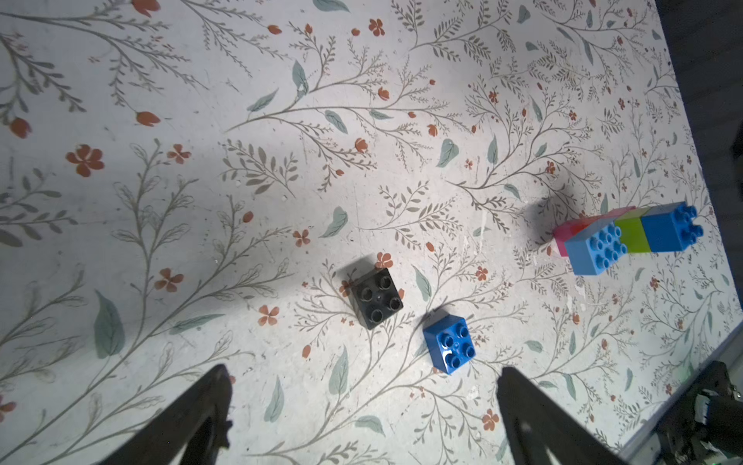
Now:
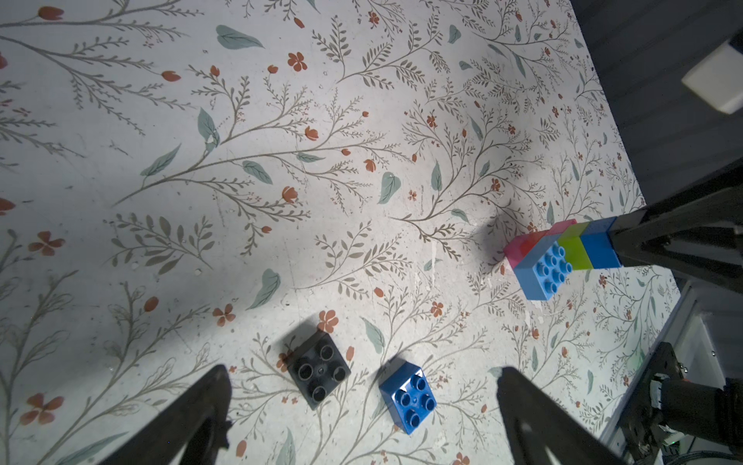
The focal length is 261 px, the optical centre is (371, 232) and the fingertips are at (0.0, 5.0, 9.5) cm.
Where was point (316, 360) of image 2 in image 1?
[375, 288]
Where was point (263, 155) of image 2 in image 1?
[342, 107]
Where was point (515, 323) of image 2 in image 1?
[556, 304]
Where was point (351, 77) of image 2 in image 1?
[423, 46]
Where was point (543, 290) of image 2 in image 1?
[594, 265]
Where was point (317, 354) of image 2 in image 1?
[377, 283]
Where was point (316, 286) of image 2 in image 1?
[376, 230]
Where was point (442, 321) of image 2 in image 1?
[485, 286]
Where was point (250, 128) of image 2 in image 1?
[333, 82]
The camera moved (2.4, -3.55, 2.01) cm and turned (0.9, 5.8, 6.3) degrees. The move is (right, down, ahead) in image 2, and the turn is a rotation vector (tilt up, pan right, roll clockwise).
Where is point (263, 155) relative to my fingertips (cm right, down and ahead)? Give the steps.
Match in image 1: (342, 107)
Lens distortion: small, but non-square pixels can throw off triangulation
Depth by eye ≈ 19.4 cm
Right of the camera ≈ -8.1 cm
Down from the camera ≈ -5.4 cm
Offset = (right, down, depth) - fingertips = (-8.1, -5.4, 19.4) - (0.0, 5.0, 9.5) = (-8.1, -10.4, 9.9) cm
Between the fingers? no
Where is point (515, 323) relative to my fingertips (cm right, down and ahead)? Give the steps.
Match in image 1: (556, 304)
Lens distortion: small
Corrected for the turn = (556, 304) rotated by (-0.9, -5.8, -6.3) degrees = (526, 286)
Shift in y = 286 - 323 = -37 px
Pixels from centre = 286 - 232 = 54 px
Depth = (focal length * move down - pixels from centre * move ahead) / shift = (261 * (-3.55) - 54 * 2.01) / (-37) = (-926.55 - 108.54) / (-37) = -1035.09 / (-37) = 28.0 cm
Right of the camera ≈ 15.4 cm
Down from the camera ≈ 9.2 cm
Offset = (right, down, depth) - fingertips = (15.4, 9.2, 28.0) - (0.0, 5.0, 9.5) = (15.4, 4.2, 18.5) cm
Between the fingers? no
